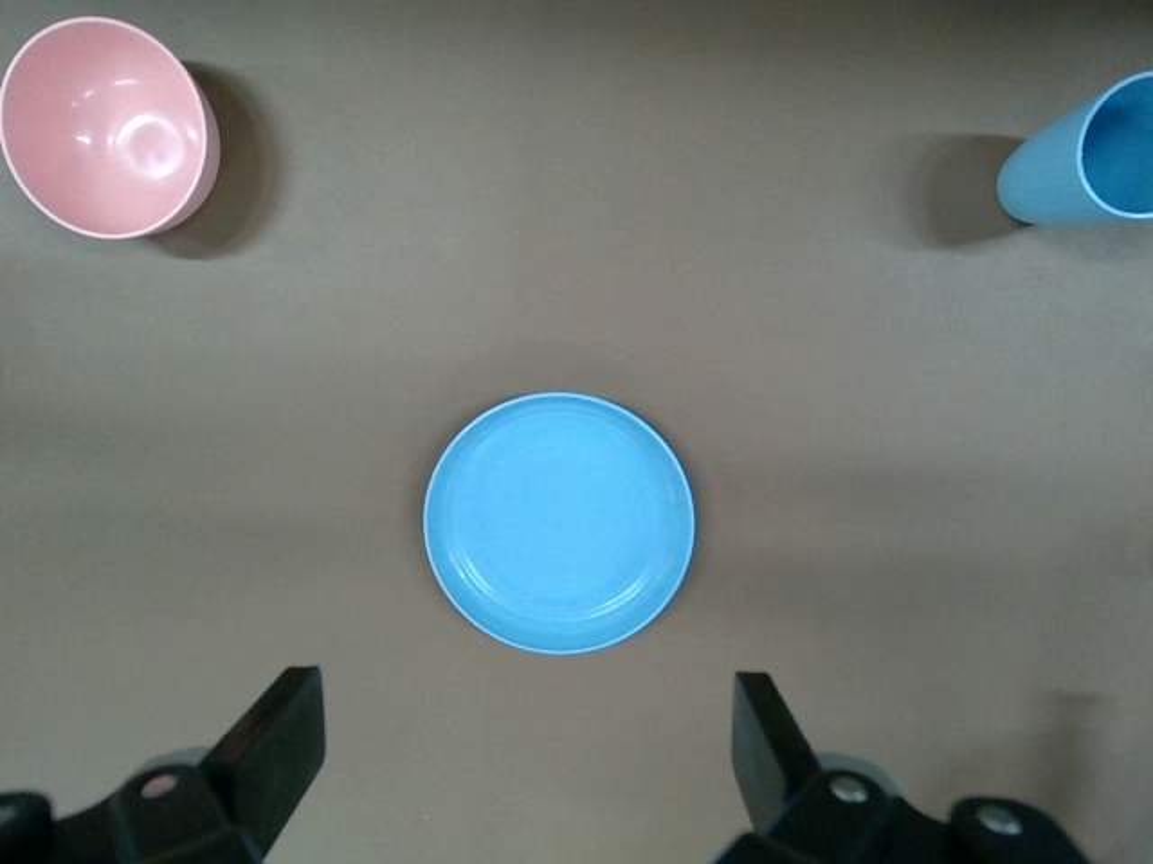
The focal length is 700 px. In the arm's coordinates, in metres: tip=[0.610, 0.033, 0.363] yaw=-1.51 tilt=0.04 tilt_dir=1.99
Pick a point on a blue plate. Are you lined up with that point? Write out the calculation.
Blue plate: at (559, 504)
Spot straight below the gripper: (579, 453)
Gap right in the image ≈ -0.015 m
Gap up in the image ≈ -0.040 m
Image right, in the arm's axes = (cos(yaw), sin(yaw)) = (cos(-1.51), sin(-1.51)) = (0.061, -0.998)
Image up, in the arm's axes = (-sin(yaw), cos(yaw)) = (0.998, 0.061)
Move = gap right × image right + gap up × image up = -0.015 × (0.061, -0.998) + (-0.040) × (0.998, 0.061) = (-0.041, 0.013) m
New position = tip + move = (0.610, 0.033) + (-0.041, 0.013) = (0.569, 0.046) m
Length of the move = √((-0.041)² + 0.013²) = 0.043 m
Lined up (within 0.02 m)? 0.043 ≥ 0.02, so no
